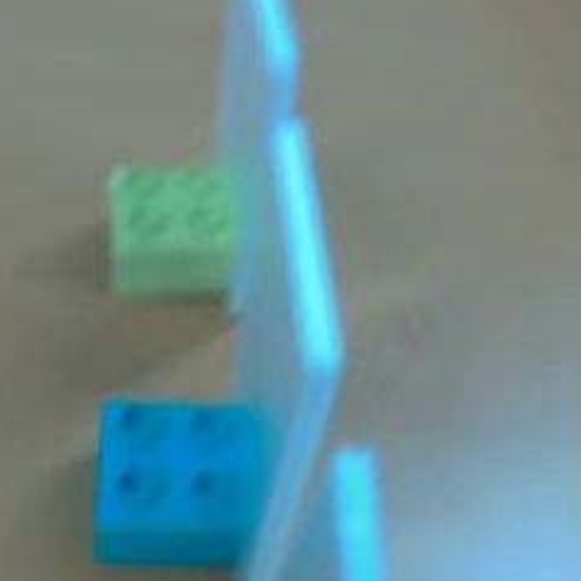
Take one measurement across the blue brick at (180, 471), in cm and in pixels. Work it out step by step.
Physical size ≈ 3.9 cm
Endpoints: (178, 566), (183, 400)
Size in the image = √((183 − 178)² + (566 − 400)²) = 166 px
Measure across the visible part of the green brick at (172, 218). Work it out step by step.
Physical size ≈ 3.8 cm
Endpoints: (172, 167), (172, 296)
Size in the image = 296 − 167 = 129 px
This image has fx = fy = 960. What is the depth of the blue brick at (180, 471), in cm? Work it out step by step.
Depth = focal length × physical size / size in the image = 960 × 3.9 / 166 = 22.6 cm
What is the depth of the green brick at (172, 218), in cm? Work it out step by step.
Depth = focal length × physical size / size in the image = 960 × 3.8 / 129 = 28.3 cm
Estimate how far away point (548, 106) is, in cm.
38.3
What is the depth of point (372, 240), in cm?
31.3
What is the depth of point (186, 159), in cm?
32.8
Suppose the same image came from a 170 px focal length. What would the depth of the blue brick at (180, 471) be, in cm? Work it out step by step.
Depth = focal length × physical size / size in the image = 170 × 3.9 / 166 = 4.0 cm
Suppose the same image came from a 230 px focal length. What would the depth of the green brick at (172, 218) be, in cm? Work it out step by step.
Depth = focal length × physical size / size in the image = 230 × 3.8 / 129 = 6.8 cm
